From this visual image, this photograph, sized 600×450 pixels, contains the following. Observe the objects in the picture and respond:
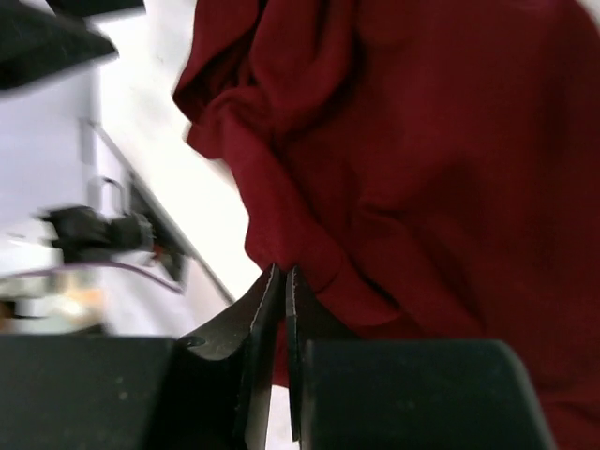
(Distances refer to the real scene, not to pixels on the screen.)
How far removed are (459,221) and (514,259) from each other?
0.03 meters

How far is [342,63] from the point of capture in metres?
0.23

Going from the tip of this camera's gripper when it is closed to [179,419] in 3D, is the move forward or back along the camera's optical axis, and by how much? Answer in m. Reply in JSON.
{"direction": "back", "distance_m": 0.115}

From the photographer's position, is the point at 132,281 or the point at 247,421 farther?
the point at 132,281

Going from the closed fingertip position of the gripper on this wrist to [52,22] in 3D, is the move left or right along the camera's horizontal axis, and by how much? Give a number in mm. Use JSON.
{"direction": "left", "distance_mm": 151}

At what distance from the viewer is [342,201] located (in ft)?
0.80

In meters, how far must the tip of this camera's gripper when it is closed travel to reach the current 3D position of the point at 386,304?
0.10

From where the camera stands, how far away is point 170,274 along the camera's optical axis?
1.978 ft

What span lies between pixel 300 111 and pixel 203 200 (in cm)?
26.2

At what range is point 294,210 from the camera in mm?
219

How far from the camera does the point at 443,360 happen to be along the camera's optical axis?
32 mm

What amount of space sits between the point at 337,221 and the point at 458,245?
2.98 inches

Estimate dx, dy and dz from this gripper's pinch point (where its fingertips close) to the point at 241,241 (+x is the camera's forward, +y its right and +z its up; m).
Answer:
(0.275, -0.062, 0.004)

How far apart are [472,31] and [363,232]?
0.402 ft

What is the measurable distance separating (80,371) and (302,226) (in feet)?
0.60

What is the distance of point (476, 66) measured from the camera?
18.4cm

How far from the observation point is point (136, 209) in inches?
25.62

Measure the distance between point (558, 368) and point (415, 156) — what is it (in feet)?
0.44

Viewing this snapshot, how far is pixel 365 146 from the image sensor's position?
238 mm

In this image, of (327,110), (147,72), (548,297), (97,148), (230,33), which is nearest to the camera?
(548,297)

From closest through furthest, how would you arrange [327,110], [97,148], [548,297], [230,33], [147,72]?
[548,297]
[327,110]
[230,33]
[147,72]
[97,148]

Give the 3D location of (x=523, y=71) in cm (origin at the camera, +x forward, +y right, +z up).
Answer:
(17.4, 10.7, 7.6)

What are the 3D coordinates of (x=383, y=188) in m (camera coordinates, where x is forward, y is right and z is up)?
(0.221, 0.050, 0.025)

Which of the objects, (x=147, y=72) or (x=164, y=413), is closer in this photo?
(x=164, y=413)

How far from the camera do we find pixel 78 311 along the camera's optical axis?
1014 millimetres

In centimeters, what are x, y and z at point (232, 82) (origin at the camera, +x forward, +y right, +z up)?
(30.5, -5.7, 12.4)

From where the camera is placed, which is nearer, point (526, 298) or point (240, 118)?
point (526, 298)
